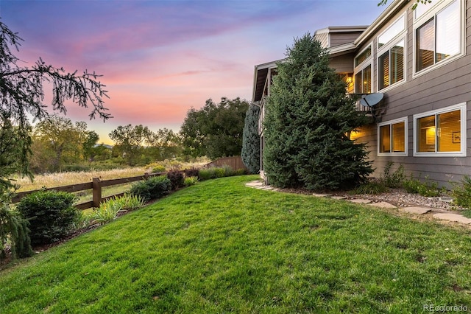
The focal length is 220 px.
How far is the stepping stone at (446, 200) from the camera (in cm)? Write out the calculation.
Endpoints: (438, 199), (453, 200)
True span: about 33.7 cm
Apparent span = sqrt((453 - 438)^2 + (200 - 199)^2) = 15 px
Distance = focal length * true span / apparent span = 220 * 33.7 / 15 = 494.3 cm
